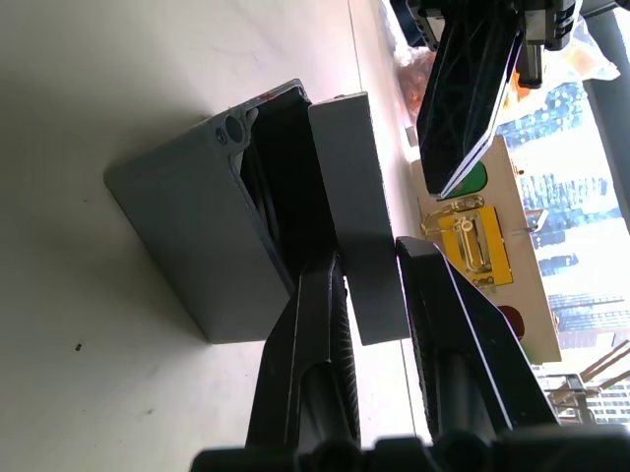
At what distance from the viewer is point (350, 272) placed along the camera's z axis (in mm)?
104

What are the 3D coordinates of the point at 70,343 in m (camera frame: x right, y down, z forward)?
(-0.056, 0.025, 0.088)

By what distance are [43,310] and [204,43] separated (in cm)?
12.5

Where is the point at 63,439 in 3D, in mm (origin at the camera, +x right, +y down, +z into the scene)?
(-56, 46, 85)

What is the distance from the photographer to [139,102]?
12.0cm

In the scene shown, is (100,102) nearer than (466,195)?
Yes

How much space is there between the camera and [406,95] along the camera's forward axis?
0.573 m

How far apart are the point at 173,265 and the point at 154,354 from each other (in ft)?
0.084

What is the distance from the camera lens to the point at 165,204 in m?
0.101

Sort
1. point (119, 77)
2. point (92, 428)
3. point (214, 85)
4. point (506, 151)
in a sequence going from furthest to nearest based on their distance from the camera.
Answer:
1. point (506, 151)
2. point (214, 85)
3. point (119, 77)
4. point (92, 428)

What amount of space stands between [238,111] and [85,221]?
4.7 cm

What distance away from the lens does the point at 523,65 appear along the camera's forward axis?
17.5 cm

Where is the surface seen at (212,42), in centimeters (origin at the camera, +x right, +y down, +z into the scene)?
(-4.5, -8.4, 16.7)

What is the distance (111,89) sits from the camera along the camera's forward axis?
0.111 metres

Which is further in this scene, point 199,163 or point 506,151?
point 506,151

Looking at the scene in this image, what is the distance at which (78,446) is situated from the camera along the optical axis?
86 mm

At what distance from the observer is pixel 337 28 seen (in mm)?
375

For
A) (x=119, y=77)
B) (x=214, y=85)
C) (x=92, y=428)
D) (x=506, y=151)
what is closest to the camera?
(x=92, y=428)

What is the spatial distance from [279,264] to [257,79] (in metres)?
0.133

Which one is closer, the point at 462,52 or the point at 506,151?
the point at 462,52

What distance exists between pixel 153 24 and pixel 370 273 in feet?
0.379

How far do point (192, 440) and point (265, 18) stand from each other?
0.215 meters

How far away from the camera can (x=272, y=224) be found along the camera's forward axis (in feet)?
0.367
